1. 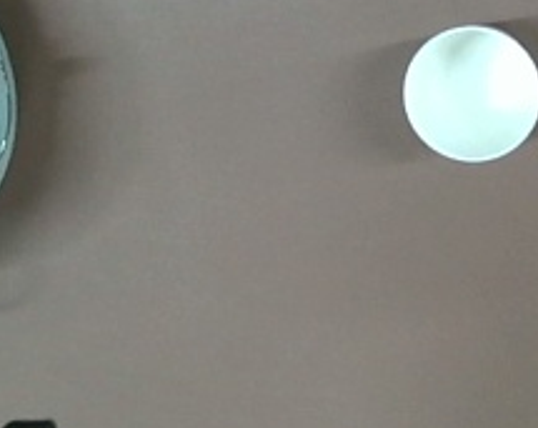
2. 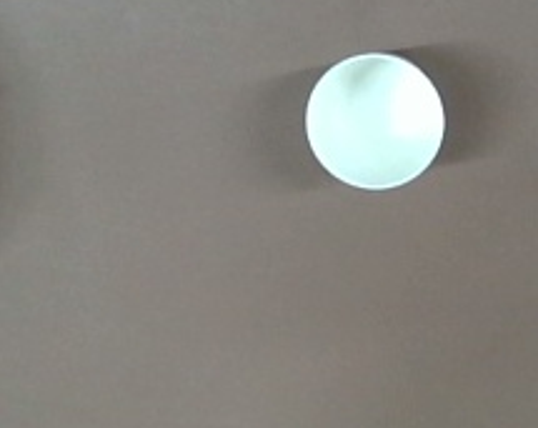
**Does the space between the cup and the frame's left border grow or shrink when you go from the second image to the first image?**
Grow.

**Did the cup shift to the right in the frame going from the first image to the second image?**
No.

